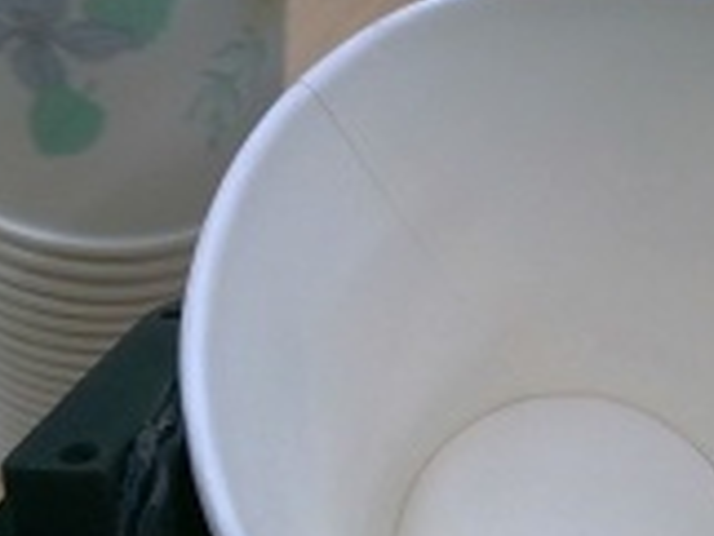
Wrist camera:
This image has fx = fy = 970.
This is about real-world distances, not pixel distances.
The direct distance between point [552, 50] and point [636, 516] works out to 0.069 m.
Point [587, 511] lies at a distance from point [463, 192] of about 0.055 m.
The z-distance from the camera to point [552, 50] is 0.094 m.
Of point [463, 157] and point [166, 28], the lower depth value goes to point [463, 157].
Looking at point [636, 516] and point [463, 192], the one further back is point [636, 516].
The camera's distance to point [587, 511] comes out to 0.132 m.
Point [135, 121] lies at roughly 0.165 m from the camera.
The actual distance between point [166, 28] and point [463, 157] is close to 0.073 m.
